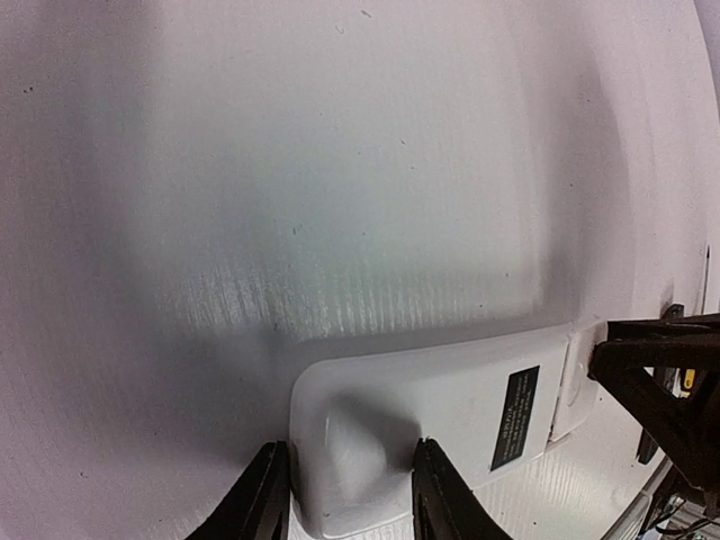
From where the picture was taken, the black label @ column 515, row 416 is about 11.3 centimetres away.
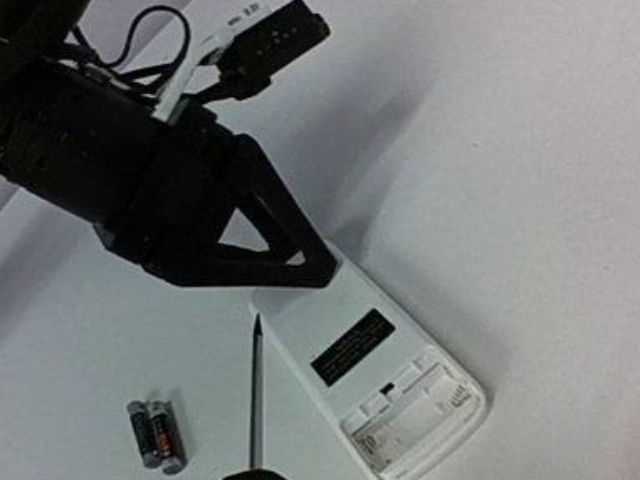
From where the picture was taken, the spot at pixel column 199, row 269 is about 22.8 centimetres away.
